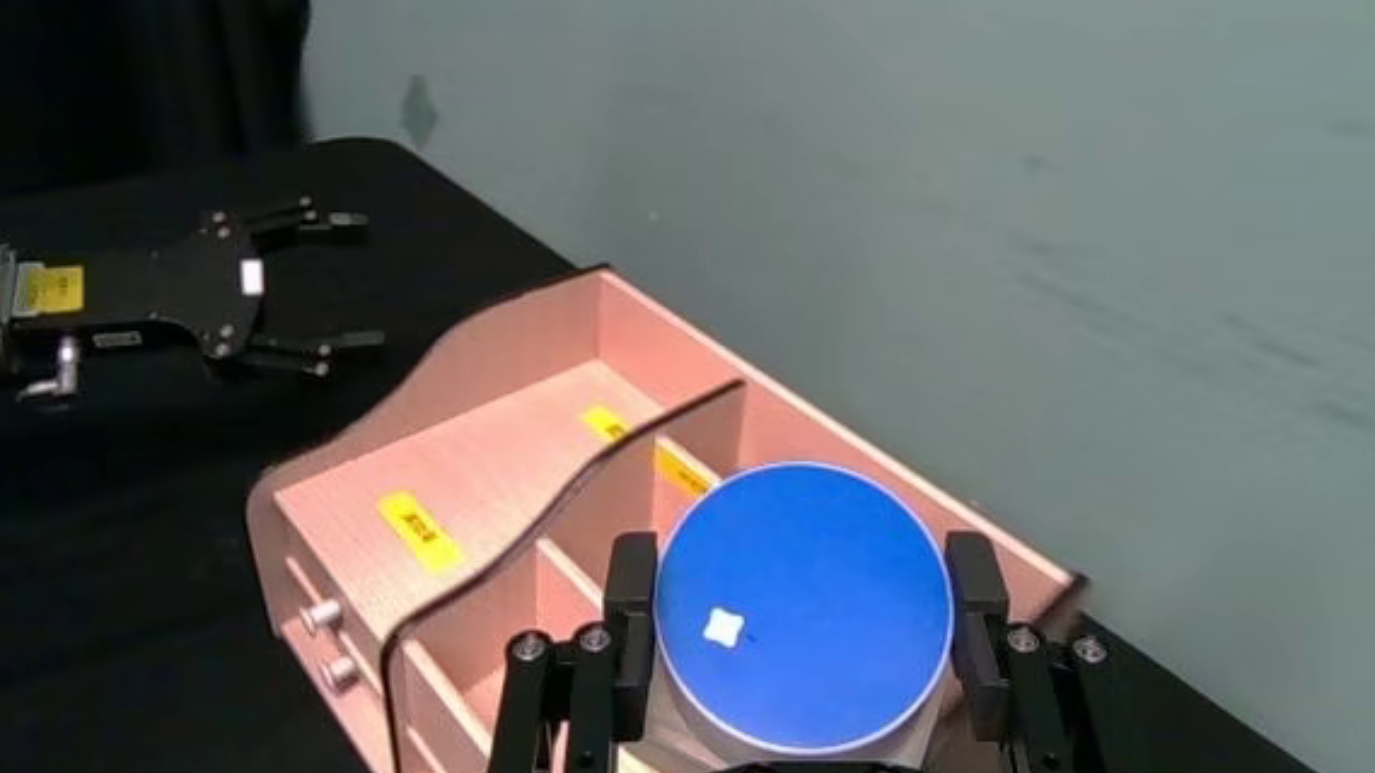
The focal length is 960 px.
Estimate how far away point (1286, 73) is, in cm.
36.8
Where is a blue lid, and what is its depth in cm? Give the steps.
Location: (803, 595)
Opposite edges: (696, 504), (908, 716)
Size in pixels = sqrt((908 - 696)^2 + (716 - 504)^2) = 300 px
True size: about 4.7 cm
Distance = focal length * true size / size in pixels = 960 * 4.7 / 300 = 15.0 cm
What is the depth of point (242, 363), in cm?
42.5
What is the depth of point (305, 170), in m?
0.855
